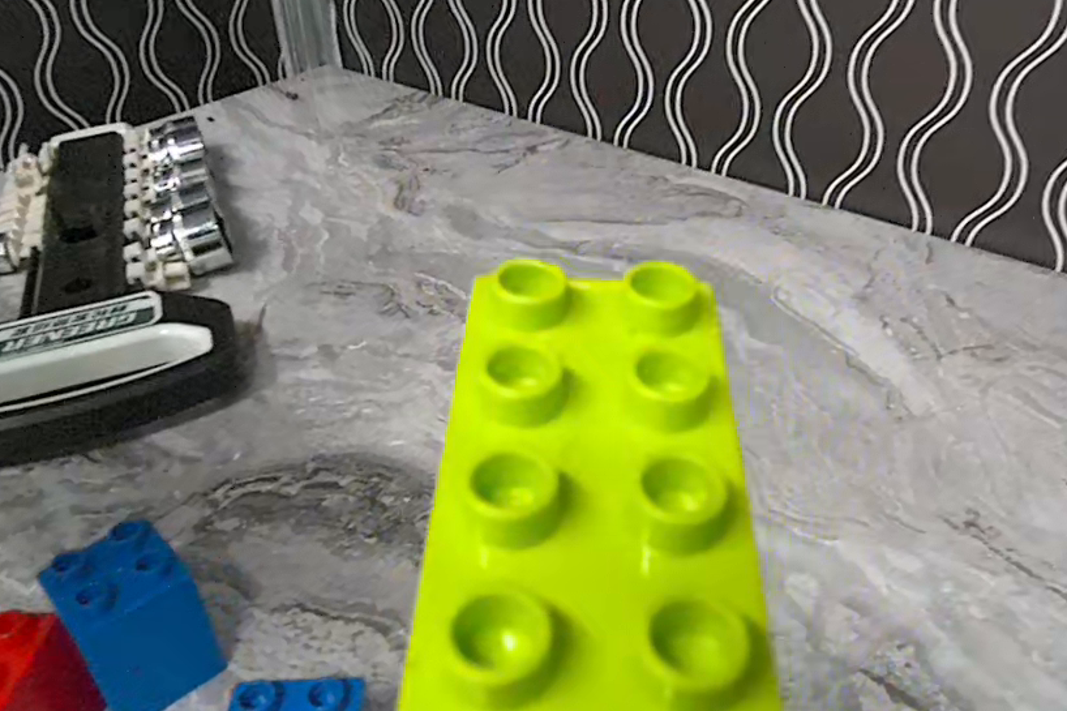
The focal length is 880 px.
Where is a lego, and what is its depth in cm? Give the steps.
Location: (121, 591)
Edges: (95, 542), (178, 697)
Apparent span = sqrt((178 - 95)^2 + (697 - 542)^2) = 176 px
True span ≈ 4.7 cm
Depth = focal length * true span / apparent span = 880 * 4.7 / 176 = 23.5 cm
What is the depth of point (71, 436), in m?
0.336
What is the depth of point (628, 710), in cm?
7.2
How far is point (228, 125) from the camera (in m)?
0.611
